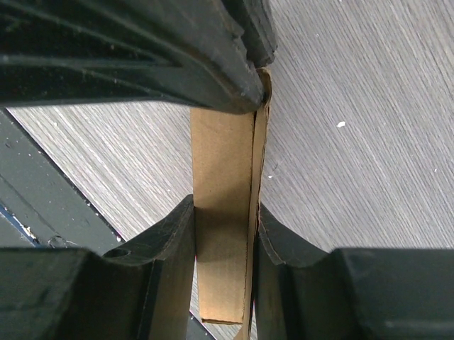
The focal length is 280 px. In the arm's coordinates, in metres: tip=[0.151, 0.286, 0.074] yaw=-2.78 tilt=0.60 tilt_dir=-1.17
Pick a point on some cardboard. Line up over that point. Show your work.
Cardboard: pixel (229, 142)
Where the gripper would land: (222, 203)
Gap right in the picture: about 0.004 m
Gap up in the picture: about 0.038 m
Picture right, in the arm's axes = (cos(yaw), sin(yaw)) = (cos(-2.78), sin(-2.78)) = (-0.935, -0.354)
Picture up, in the arm's axes = (-sin(yaw), cos(yaw)) = (0.354, -0.935)
Move = gap right * picture right + gap up * picture up = 0.004 * (-0.935, -0.354) + 0.038 * (0.354, -0.935) = (0.010, -0.037) m
New position = tip + move = (0.151, 0.286) + (0.010, -0.037) = (0.161, 0.249) m
Length of the move = sqrt(0.010^2 + (-0.037)^2) = 0.038 m
Lined up to begin with (within 0.02 m)? 0.038 >= 0.02, so no
